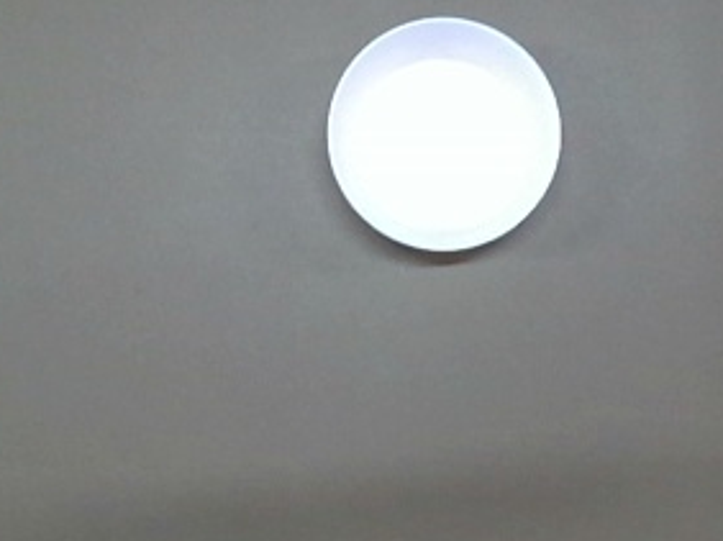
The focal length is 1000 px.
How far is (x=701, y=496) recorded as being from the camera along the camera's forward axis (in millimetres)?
550

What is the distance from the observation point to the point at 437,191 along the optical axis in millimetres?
546

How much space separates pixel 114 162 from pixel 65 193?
0.103 feet

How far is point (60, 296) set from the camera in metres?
0.55

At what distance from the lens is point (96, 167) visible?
21.71 inches

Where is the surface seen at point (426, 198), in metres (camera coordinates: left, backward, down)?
(-0.036, -0.546, -0.039)

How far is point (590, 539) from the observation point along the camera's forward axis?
55.2cm

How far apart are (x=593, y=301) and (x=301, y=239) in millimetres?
166

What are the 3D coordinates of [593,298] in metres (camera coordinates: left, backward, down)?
(-0.130, -0.549, 0.016)

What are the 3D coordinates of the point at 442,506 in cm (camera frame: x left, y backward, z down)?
(-4.6, -55.3, 13.2)

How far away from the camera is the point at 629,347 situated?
1.800ft

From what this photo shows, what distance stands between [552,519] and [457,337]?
0.12 m

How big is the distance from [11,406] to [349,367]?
187 mm

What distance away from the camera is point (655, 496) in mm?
550

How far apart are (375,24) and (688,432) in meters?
0.29

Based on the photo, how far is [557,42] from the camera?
0.55 meters

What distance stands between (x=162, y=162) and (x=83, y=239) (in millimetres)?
60

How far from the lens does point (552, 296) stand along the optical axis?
0.55 metres
